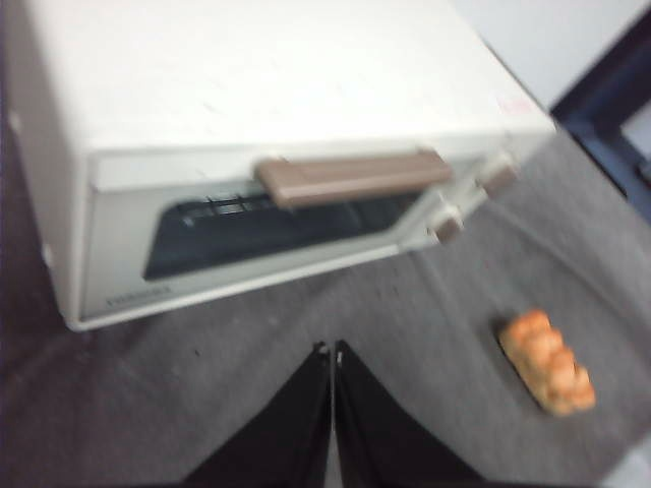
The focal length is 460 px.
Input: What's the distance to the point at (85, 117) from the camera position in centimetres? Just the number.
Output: 18.6
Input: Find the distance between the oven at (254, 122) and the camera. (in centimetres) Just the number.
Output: 22.8
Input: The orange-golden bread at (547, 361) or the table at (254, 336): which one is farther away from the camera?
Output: orange-golden bread
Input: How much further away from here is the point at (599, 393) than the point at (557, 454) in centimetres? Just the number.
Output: 7.7
